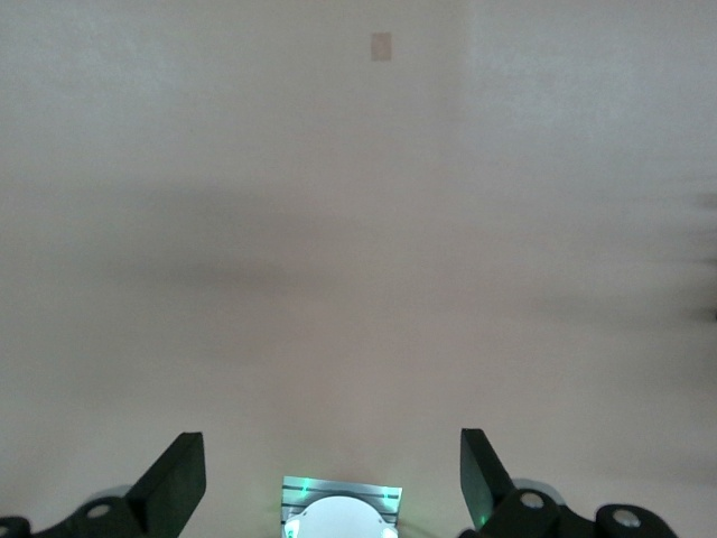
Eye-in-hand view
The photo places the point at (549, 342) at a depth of 60.9 cm.
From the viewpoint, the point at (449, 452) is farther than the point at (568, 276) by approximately 9.5 cm.
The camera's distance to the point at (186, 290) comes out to 60.6 cm.
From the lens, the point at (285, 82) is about 51.8 cm away.
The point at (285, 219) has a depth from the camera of 56.9 cm.
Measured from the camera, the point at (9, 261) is 60.2 cm away.
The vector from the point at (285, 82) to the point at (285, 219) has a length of 16.6 cm.
